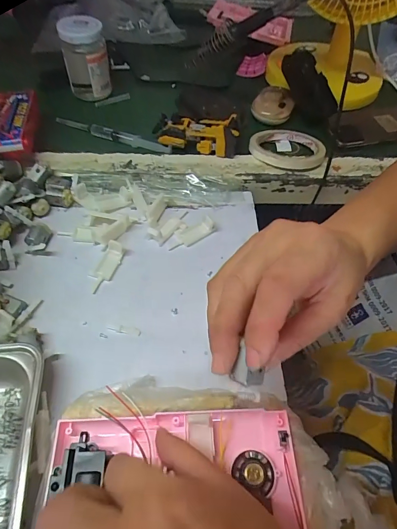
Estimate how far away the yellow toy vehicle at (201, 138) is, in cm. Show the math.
Endpoints: (156, 139), (239, 135)
True span ~ 11.2 cm
Span in the image = sqrt((239 - 156)**2 + (139 - 135)**2) = 83 px
Focal length ~ 350 px
Distance = focal length * true span / span in the image = 350 * 11.2 / 83 = 47.2 cm
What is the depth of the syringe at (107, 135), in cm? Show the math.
Endpoints: (56, 120), (171, 151)
True span ~ 16.5 cm
Span in the image = sqrt((171 - 56)**2 + (151 - 120)**2) = 119 px
Distance = focal length * true span / span in the image = 350 * 16.5 / 119 = 48.5 cm
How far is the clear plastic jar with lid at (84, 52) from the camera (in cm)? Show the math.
Endpoints: (76, 15), (97, 102)
True span ~ 13.2 cm
Span in the image = sqrt((97 - 76)**2 + (102 - 15)**2) = 89 px
Distance = focal length * true span / span in the image = 350 * 13.2 / 89 = 51.9 cm
